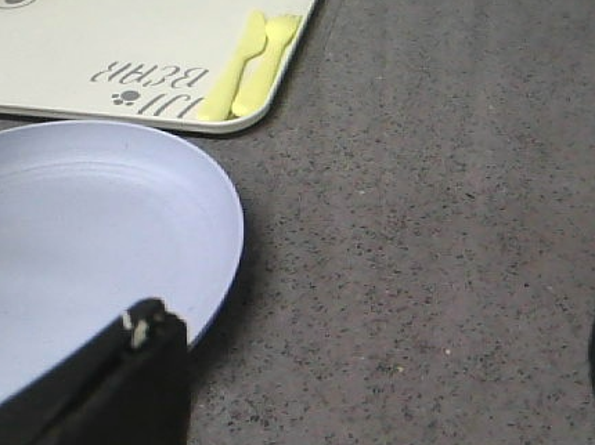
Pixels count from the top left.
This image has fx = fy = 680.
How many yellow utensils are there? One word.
Two
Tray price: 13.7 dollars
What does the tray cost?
The tray costs 13.7 dollars.
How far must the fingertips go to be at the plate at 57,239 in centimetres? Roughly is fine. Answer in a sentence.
That's about 33 centimetres.
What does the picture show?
It shows a speckled brownish-grey surface with a pale round dish, part of a cream tray with yellow utensils, and dark gripper parts at the edges.
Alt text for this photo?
A round pale plate and a light tray holding yellow utensils rest on a speckled surface.
